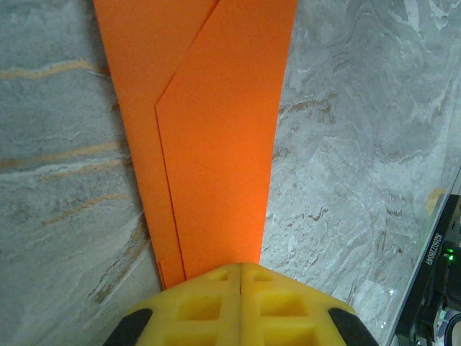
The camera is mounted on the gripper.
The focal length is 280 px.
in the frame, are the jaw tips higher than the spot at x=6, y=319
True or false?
true
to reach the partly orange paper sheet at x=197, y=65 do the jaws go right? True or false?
false
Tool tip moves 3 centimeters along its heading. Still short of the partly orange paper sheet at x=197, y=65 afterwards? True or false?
false
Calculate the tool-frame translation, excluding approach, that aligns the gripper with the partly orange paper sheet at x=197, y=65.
left 1.1 centimeters, up 6.5 centimeters
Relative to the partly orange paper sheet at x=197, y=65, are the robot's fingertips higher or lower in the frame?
lower
